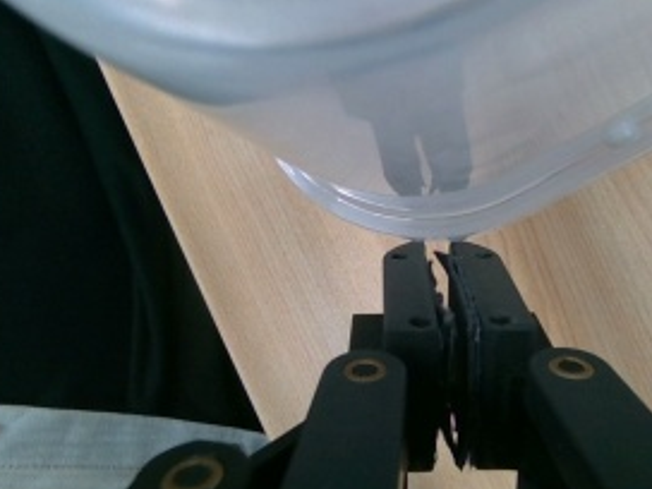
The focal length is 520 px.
Of the two, the point at x=317, y=360 and the point at x=113, y=106, which is closest to the camera? point at x=317, y=360
Of the two, the point at x=320, y=351 and the point at x=200, y=367, which is closest to the camera? point at x=320, y=351
Any idea how far the point at x=320, y=351 is from the point at x=317, y=360? Use mm. 4
What is the depth value of the point at x=75, y=180? Use mm. 249
Let me check the distance from the point at x=68, y=104 to the point at x=75, y=180. Use mm. 38
